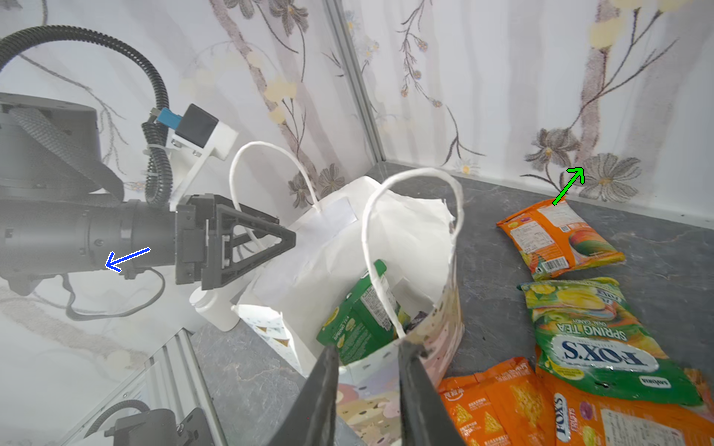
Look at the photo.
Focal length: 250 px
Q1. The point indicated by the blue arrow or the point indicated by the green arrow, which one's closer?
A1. The point indicated by the blue arrow.

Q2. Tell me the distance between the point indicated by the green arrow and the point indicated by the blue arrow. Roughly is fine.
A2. 734 millimeters.

